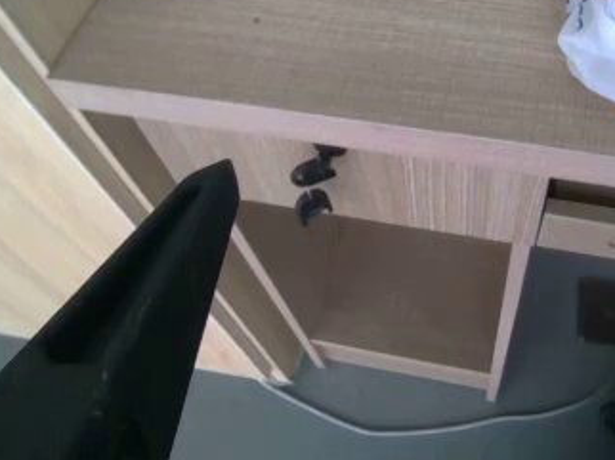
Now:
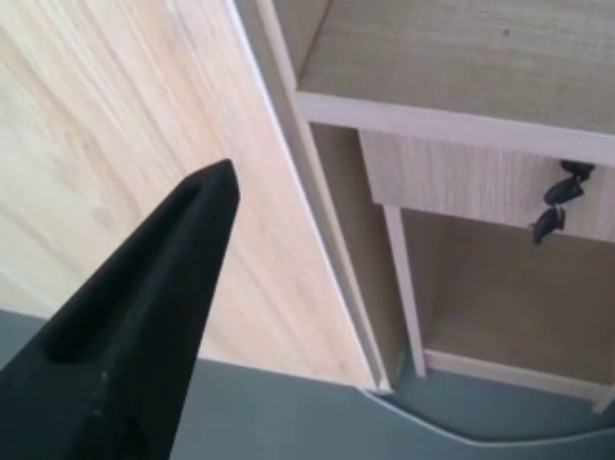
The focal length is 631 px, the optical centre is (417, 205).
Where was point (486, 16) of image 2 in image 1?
[242, 5]
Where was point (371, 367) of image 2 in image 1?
[252, 356]
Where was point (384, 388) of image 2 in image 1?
[281, 379]
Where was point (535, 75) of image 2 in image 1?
[273, 60]
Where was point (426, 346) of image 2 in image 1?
[313, 337]
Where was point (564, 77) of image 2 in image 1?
[299, 61]
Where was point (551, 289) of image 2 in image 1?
[439, 279]
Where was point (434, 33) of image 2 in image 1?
[189, 22]
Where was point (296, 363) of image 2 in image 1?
hidden
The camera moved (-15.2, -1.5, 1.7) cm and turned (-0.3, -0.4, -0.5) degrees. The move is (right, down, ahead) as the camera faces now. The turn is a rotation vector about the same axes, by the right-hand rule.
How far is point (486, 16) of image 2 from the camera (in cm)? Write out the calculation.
In image 1: (242, 5)
Lens distortion: small
Without the rotation = (242, 5) rotated by (0.3, 0.4, 0.5) degrees = (248, 0)
Disparity in x = 248 - 486 = -238 px
Pixels from centre = 248 - 417 = -169 px
Depth = (focal length * move right - pixels from centre * move ahead) / disparity = (631 * (-15.2) - (-169) * 1.7) / (-238) = (-9591.2 - (-287.3)) / (-238) = -9303.9 / (-238) = 39.1 cm
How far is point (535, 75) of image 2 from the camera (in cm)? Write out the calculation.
In image 1: (273, 60)
Lens distortion: small
Without the rotation = (273, 60) rotated by (0.3, 0.4, 0.5) degrees = (279, 56)
Disparity in x = 279 - 535 = -256 px
Pixels from centre = 279 - 417 = -138 px
Depth = (focal length * move right - pixels from centre * move ahead) / disparity = (631 * (-15.2) - (-138) * 1.7) / (-256) = (-9591.2 - (-234.6)) / (-256) = -9356.6 / (-256) = 36.5 cm
